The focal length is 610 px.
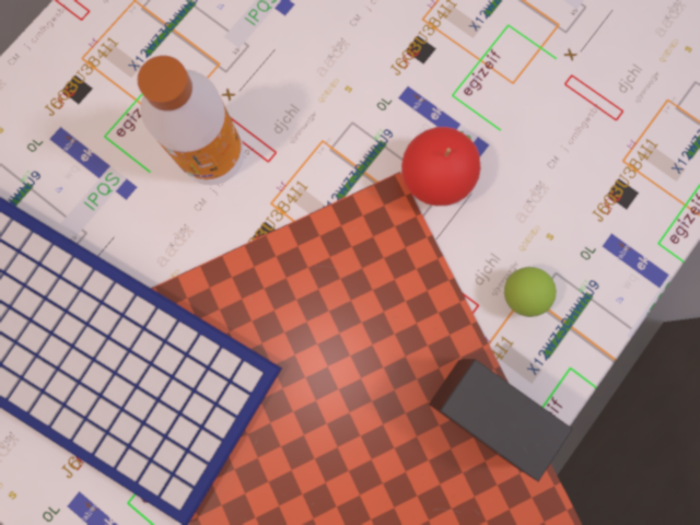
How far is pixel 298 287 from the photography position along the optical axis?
0.475 m

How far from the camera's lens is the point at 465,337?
1.537 ft

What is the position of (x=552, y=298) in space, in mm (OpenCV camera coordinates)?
(148, 26, 444)

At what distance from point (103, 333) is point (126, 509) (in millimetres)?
131

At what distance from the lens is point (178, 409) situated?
44.3 centimetres

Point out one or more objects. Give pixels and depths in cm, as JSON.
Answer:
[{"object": "bottle", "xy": [189, 120], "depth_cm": 38.6}, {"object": "ball", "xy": [529, 291], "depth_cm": 43.9}, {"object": "box", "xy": [501, 417], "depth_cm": 39.9}]

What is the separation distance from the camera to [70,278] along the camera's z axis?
0.458 metres

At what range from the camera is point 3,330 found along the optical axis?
45.2 cm

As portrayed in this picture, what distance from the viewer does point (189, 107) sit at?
38.1 cm

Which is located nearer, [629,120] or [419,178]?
[419,178]

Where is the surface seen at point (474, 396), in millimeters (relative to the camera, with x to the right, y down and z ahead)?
(82, 88, 401)

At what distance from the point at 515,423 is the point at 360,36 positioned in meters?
0.331

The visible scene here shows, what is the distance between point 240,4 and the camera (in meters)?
0.515

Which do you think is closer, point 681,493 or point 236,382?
point 236,382

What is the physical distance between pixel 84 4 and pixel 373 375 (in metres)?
0.393

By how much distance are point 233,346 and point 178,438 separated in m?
0.076

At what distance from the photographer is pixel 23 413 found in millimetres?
445

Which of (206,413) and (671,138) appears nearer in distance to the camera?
(206,413)
